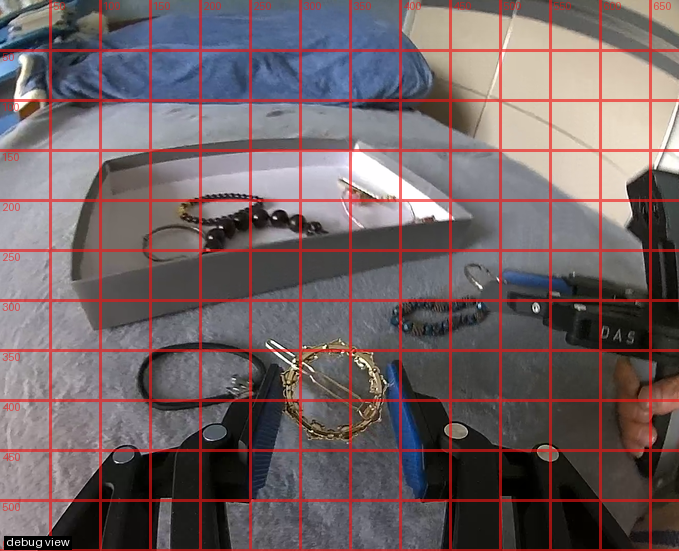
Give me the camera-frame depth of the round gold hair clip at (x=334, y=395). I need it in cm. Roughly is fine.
14 centimeters
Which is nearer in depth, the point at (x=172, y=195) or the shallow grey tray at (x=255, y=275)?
The shallow grey tray at (x=255, y=275)
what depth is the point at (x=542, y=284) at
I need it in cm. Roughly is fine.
20 centimeters
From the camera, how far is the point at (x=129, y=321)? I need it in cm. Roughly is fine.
14 centimeters
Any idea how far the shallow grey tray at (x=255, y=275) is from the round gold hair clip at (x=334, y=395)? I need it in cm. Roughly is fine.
8 centimeters
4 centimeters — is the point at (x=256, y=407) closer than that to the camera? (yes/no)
No
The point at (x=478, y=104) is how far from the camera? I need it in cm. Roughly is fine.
136 centimeters
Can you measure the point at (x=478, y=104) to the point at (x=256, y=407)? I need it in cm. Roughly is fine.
175 centimeters
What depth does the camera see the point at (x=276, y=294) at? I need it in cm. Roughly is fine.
19 centimeters
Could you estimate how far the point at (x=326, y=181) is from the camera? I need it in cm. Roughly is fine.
33 centimeters
